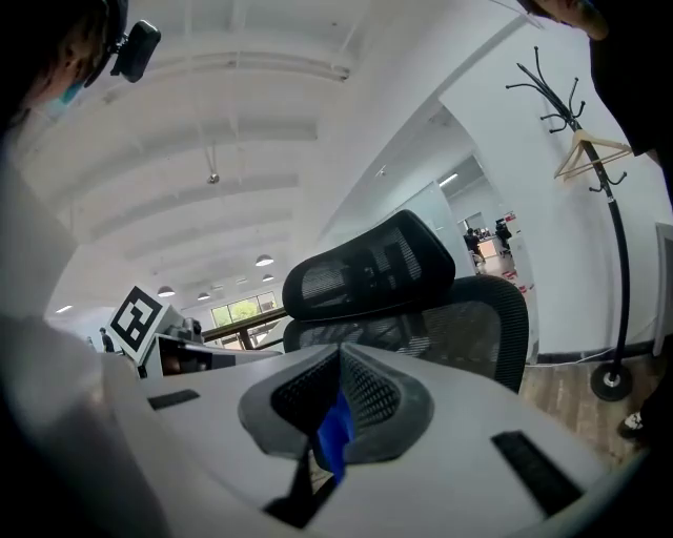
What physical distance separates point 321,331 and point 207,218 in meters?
4.494

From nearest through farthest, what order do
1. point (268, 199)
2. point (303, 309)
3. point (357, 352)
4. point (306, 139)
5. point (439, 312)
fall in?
point (357, 352) < point (439, 312) < point (303, 309) < point (306, 139) < point (268, 199)

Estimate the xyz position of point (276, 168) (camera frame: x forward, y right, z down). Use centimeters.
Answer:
(286.8, -135.4, -209.2)

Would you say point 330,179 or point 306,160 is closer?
point 330,179

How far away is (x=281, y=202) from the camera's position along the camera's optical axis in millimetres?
3909

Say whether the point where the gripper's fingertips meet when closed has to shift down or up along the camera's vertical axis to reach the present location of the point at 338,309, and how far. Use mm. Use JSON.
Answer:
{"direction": "down", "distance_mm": 34}

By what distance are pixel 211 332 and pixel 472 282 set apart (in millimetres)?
1402

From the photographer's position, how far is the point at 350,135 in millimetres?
1643

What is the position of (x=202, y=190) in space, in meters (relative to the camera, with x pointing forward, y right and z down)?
(2.471, -2.857, -1.610)

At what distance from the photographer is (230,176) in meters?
2.516

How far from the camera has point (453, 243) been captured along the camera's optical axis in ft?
8.859

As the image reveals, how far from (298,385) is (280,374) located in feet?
0.037

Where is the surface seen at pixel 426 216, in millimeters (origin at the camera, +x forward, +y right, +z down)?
(3049, 1813, -1096)

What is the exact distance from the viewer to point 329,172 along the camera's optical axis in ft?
7.598

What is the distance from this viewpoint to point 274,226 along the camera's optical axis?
184.62 inches

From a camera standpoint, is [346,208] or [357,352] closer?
[357,352]

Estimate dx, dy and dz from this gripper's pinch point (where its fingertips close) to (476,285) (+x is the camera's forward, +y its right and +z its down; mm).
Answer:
(88, 210, -28)

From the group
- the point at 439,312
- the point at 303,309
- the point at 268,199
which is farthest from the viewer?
the point at 268,199

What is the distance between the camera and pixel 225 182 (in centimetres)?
259.6

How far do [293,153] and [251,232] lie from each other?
2.780 m

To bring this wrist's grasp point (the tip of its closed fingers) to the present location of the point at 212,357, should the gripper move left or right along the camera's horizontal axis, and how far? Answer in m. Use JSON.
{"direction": "left", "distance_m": 0.115}

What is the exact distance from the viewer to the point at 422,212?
122.01 inches

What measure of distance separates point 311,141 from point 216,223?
123.53 inches

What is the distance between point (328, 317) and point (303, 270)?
12.8 centimetres

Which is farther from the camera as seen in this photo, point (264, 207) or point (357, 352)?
point (264, 207)

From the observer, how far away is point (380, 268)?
277mm

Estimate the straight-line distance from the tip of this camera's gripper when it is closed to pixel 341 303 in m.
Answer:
0.220
